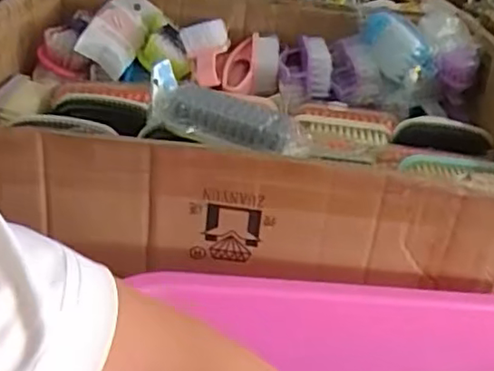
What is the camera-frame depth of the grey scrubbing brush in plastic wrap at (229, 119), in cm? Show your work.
Opposite edges: (152, 104), (307, 142)
Actual size across the view: about 14.9 cm
Size in pixels = sqrt((307 - 152)^2 + (142 - 104)^2) = 160 px
Focal length: about 610 px
Depth = focal length * actual size / size in pixels = 610 * 14.9 / 160 = 56.8 cm
